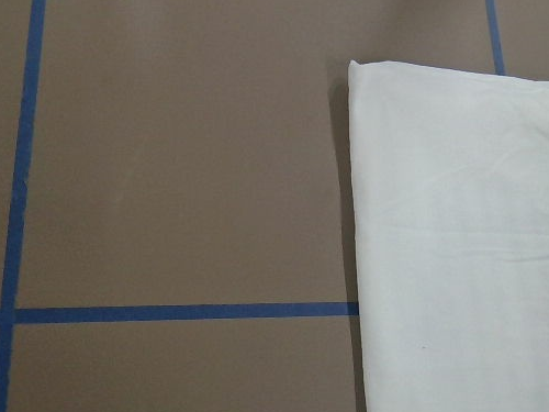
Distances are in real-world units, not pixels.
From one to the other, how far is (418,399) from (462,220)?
0.482ft

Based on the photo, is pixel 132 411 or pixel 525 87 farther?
pixel 525 87

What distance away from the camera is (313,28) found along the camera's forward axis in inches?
17.22

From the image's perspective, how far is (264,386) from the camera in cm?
35.5

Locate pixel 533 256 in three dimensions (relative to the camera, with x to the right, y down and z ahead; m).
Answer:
(0.216, 0.042, 0.420)

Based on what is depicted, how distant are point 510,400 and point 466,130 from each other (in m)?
0.223

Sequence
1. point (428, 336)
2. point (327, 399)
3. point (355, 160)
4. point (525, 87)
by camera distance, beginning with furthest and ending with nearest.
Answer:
point (525, 87) → point (355, 160) → point (428, 336) → point (327, 399)

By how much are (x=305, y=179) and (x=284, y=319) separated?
109 mm

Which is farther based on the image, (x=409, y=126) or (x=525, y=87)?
(x=525, y=87)

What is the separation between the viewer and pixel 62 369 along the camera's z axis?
0.335m

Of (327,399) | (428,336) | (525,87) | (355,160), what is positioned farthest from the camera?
(525,87)

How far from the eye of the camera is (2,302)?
338 millimetres

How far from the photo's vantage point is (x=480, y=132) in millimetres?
443

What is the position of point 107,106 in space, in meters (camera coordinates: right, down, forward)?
(-0.124, -0.074, 0.385)

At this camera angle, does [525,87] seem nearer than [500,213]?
No

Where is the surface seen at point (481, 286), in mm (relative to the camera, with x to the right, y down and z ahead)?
(166, 64, 404)

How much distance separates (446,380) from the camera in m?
0.378

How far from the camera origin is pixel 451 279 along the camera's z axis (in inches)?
15.76

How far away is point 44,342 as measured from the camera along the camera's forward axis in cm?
33.7

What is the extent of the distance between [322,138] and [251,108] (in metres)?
0.061

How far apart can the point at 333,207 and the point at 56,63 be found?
0.234 m

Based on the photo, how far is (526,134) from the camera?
17.80 inches

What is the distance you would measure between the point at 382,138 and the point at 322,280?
0.130 m
